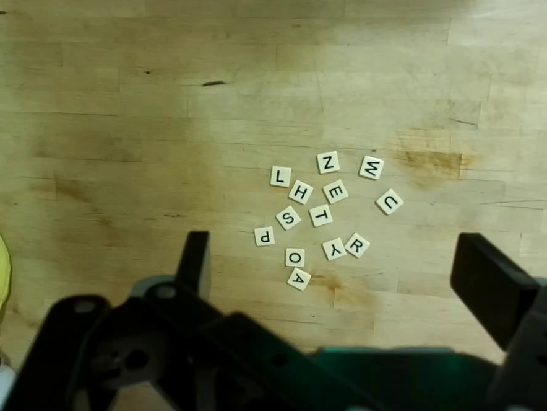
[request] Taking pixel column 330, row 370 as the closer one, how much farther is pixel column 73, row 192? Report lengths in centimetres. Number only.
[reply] 39.5
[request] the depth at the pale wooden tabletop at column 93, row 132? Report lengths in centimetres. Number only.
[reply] 46.1
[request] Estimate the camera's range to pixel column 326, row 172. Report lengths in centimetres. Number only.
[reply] 43.9
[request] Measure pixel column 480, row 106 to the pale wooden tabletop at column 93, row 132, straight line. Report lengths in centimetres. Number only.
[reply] 37.3
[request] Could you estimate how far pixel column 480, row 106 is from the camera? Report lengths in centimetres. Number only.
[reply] 41.3
